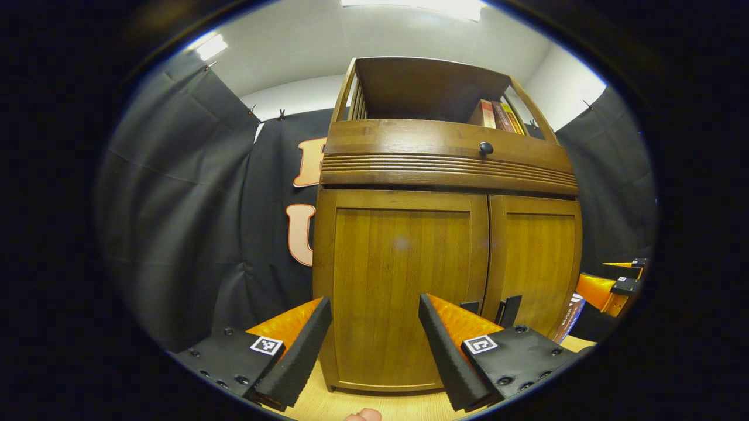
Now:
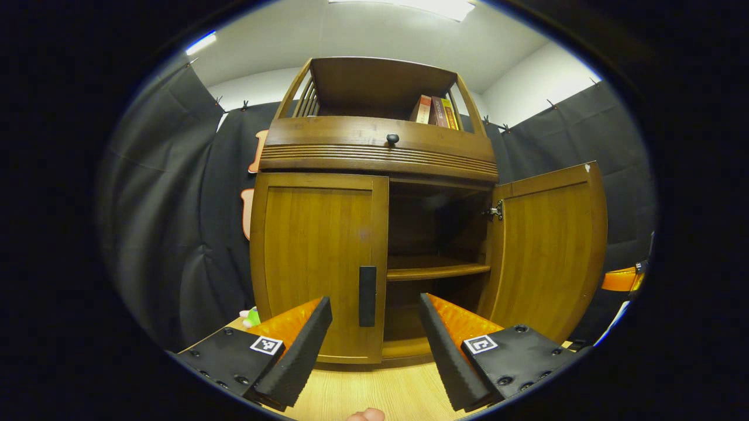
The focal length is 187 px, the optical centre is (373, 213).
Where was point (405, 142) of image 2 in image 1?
[496, 153]
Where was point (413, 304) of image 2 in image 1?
hidden
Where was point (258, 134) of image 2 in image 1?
[302, 145]
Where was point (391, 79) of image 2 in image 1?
[444, 82]
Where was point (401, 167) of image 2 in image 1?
[497, 183]
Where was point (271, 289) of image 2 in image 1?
[340, 329]
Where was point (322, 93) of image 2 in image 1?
[370, 98]
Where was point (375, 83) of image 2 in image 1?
[427, 86]
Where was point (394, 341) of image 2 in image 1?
hidden
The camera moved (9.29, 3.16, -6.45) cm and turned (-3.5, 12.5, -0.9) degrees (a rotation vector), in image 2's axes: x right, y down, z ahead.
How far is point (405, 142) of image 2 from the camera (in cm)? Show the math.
Match in image 1: (496, 153)
Lens distortion: too large to triangulate
Depth by eye: about 37.3 cm
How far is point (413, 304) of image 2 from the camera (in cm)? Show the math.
Match in image 1: hidden, so can't triangulate
Depth by eye: about 68.4 cm
